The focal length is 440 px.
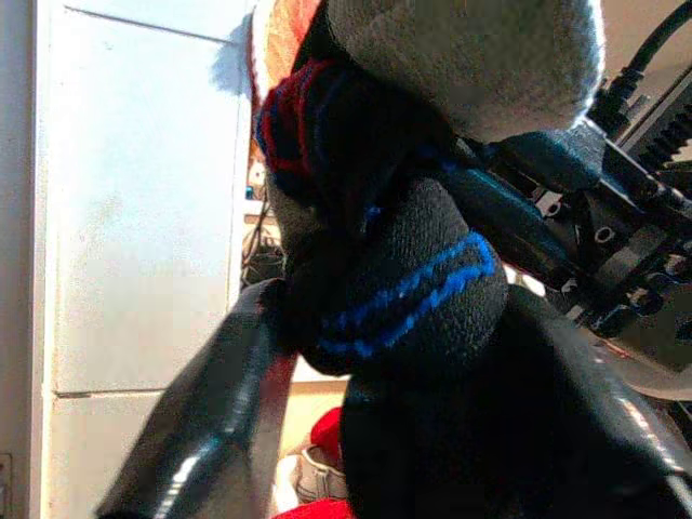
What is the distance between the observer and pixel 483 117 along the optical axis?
0.064 metres

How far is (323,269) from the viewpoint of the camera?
0.078 metres

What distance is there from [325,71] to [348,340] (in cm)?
4.5

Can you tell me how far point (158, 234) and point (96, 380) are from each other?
132mm

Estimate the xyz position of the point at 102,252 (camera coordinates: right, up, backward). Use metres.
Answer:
(-0.200, 0.005, -0.355)

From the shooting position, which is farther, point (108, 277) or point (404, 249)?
point (108, 277)

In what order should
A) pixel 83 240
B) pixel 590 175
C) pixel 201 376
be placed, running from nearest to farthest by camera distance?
pixel 201 376 → pixel 590 175 → pixel 83 240

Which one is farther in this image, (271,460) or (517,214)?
(517,214)

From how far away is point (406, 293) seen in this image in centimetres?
7.2

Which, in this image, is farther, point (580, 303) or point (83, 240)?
point (83, 240)

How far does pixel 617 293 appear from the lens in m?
0.109

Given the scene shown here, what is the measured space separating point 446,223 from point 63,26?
0.384m

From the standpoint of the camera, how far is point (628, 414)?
6.0 cm

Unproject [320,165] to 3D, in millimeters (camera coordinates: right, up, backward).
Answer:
(-5, 16, -76)

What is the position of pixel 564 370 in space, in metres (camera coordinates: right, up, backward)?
(0.032, -0.017, -0.066)

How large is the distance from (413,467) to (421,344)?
0.093ft

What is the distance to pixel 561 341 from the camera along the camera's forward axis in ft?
0.227

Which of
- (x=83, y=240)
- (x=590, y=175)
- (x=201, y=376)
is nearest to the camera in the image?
(x=201, y=376)

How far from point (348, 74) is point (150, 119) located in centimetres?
34.1

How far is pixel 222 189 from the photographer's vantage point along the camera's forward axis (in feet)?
1.282

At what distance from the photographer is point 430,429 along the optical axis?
0.081m

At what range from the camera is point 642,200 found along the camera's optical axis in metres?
0.102

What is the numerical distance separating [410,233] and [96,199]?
1.148 ft
